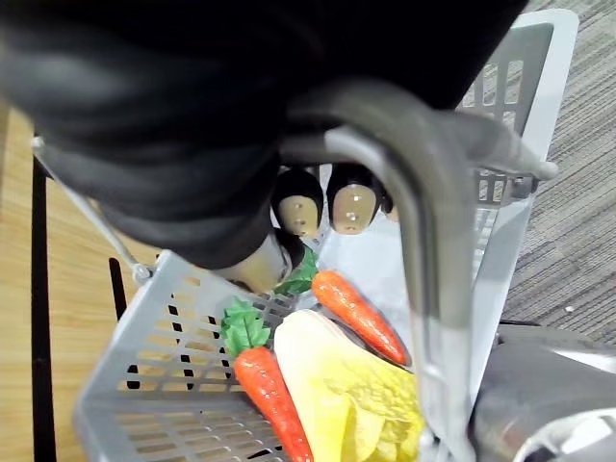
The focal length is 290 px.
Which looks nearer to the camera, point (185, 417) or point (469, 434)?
point (469, 434)

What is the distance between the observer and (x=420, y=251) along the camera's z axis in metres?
0.066

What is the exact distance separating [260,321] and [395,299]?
0.158 m

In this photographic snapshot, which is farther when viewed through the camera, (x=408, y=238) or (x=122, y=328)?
(x=122, y=328)

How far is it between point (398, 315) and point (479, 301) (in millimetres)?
191

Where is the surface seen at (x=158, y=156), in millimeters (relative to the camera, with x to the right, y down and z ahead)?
(-25, -15, 51)

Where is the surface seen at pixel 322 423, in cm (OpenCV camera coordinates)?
(1.9, 16.0, 25.7)

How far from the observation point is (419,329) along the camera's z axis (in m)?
0.088

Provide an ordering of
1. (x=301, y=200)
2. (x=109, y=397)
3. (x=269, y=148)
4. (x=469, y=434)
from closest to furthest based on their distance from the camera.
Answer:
(x=269, y=148) → (x=301, y=200) → (x=469, y=434) → (x=109, y=397)

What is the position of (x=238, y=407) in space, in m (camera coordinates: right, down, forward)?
(-0.065, 0.173, 0.303)

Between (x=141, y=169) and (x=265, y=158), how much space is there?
2.3 centimetres

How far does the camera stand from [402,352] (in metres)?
0.292

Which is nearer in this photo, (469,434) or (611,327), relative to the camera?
(469,434)

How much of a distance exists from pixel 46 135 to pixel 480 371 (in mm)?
171

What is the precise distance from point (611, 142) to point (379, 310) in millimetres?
568

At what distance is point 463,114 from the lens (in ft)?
0.194

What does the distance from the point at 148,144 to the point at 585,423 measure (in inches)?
6.12

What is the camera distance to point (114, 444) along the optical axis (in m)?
0.200

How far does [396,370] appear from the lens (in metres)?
0.268

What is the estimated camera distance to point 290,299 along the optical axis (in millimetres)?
375

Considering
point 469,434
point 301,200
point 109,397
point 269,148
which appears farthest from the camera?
point 109,397

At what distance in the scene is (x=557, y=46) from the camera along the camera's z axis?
0.571 ft

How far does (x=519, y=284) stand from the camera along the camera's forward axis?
0.501 meters
